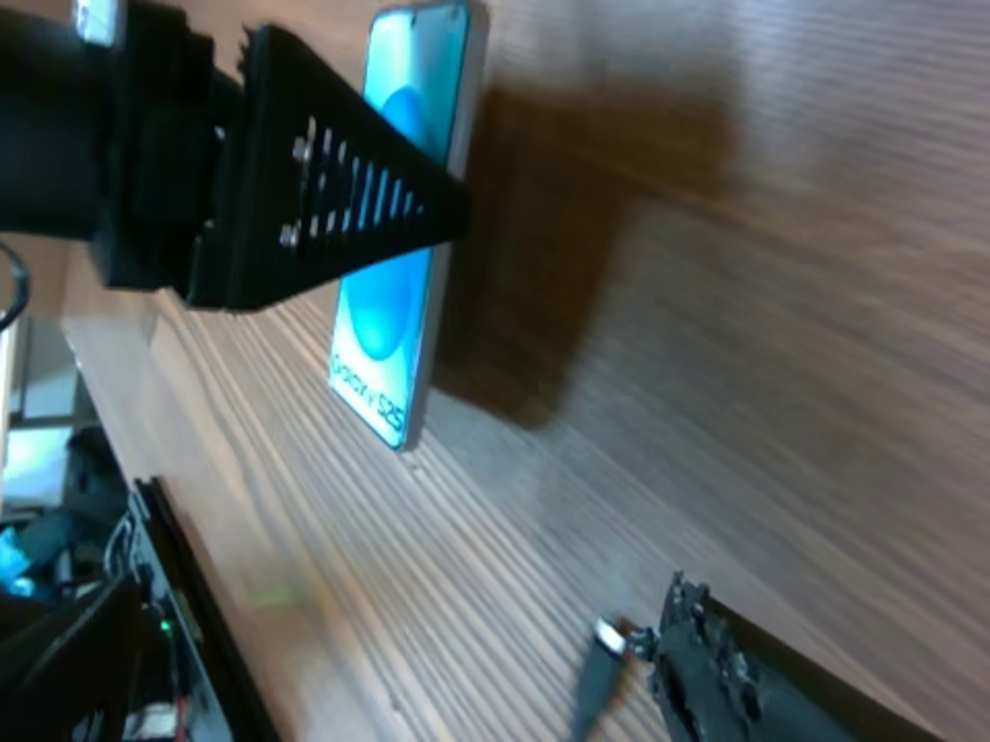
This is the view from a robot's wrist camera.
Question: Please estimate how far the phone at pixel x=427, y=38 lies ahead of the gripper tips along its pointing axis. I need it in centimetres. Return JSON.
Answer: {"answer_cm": 15.6}

